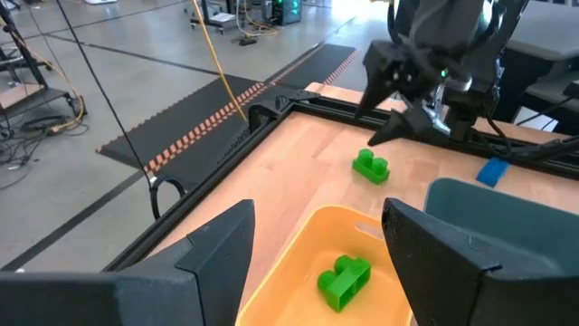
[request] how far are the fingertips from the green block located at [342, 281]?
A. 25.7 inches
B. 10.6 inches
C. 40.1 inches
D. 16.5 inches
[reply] B
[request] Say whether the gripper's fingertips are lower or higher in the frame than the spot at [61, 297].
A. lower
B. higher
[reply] B
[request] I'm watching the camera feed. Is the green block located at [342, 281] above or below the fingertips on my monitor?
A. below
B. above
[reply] A
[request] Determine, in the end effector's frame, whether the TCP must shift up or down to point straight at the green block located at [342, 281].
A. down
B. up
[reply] A
